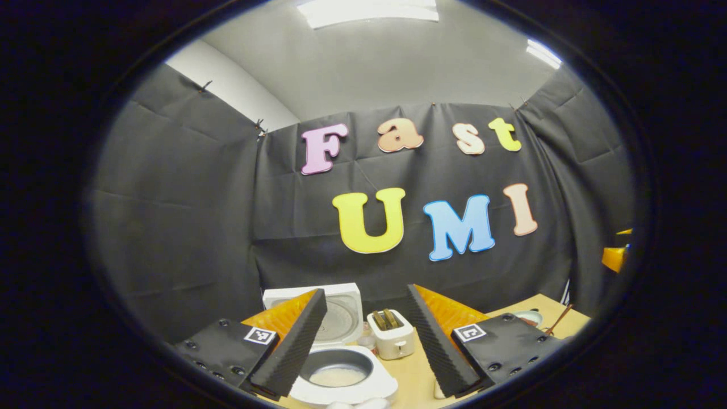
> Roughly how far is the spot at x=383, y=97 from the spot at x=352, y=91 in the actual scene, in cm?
The direct distance between the spot at x=383, y=97 and the spot at x=352, y=91 works out to 46.0 cm.
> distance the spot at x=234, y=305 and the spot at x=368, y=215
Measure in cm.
Going straight from the spot at x=234, y=305 to the spot at x=368, y=215 covers 90.4 cm.
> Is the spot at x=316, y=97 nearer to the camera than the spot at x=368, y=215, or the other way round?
Between the spot at x=368, y=215 and the spot at x=316, y=97, the one more in the foreground is the spot at x=368, y=215.
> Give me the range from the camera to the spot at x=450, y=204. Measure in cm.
The range from the camera to the spot at x=450, y=204 is 83.6 cm.
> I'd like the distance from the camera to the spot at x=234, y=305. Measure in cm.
In this image, the depth of the spot at x=234, y=305 is roughly 61.3 cm.
